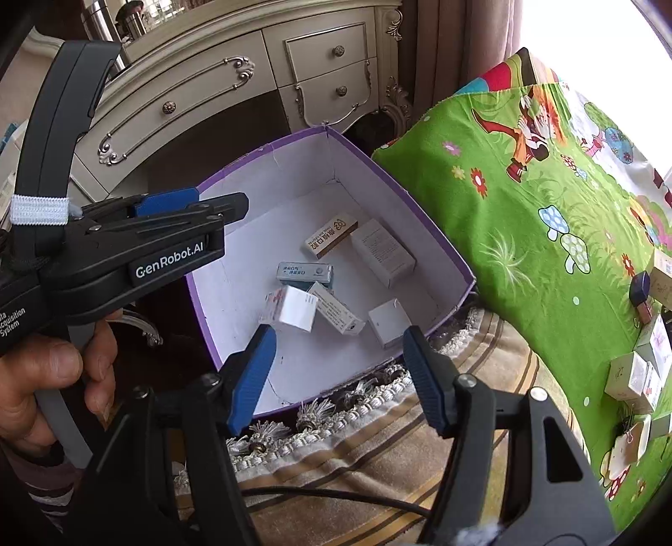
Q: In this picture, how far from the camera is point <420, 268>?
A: 31.1 centimeters
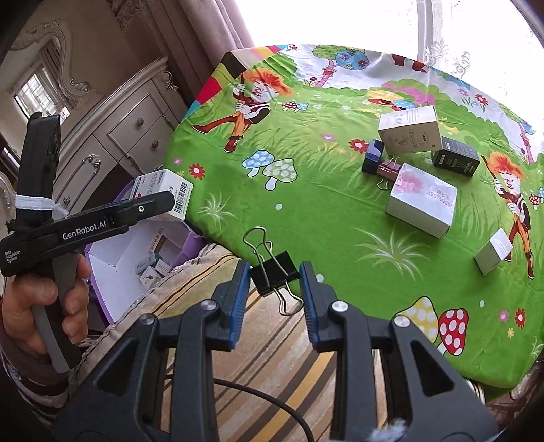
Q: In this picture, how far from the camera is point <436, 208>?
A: 19.3 centimeters
